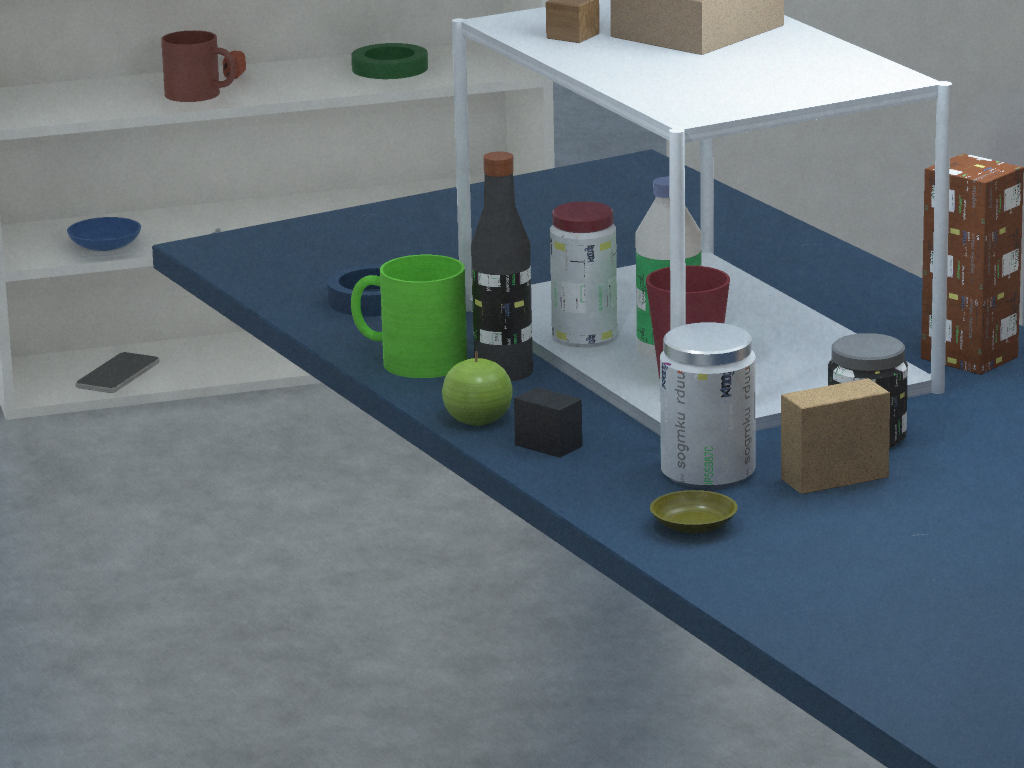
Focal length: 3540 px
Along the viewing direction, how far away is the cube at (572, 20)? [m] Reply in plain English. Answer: The estimated depth of the cube at (572, 20) from the camera is 3.59 m.
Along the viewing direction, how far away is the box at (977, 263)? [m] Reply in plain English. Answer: The estimated depth of the box at (977, 263) from the camera is 3.55 m.
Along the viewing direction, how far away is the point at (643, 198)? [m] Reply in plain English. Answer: The estimated depth of the point at (643, 198) from the camera is 4.15 m.
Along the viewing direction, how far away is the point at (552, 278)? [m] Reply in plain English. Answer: The estimated depth of the point at (552, 278) from the camera is 3.64 m.
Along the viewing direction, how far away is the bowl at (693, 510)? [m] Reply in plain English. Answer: The estimated depth of the bowl at (693, 510) from the camera is 3.27 m.
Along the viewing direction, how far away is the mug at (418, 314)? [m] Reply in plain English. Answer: The estimated depth of the mug at (418, 314) from the camera is 3.59 m.
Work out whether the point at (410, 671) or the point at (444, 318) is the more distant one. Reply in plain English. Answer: Of the pair the point at (410, 671) and the point at (444, 318), the one farther out is the point at (410, 671).
